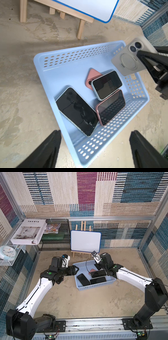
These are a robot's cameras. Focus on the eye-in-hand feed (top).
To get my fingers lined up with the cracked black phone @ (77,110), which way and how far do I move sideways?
left by 5.9 cm

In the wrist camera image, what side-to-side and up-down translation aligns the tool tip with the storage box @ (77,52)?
left by 5.8 cm, up by 3.5 cm

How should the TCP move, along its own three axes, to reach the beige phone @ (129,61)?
right by 9.1 cm, up by 1.7 cm, forward by 19.7 cm

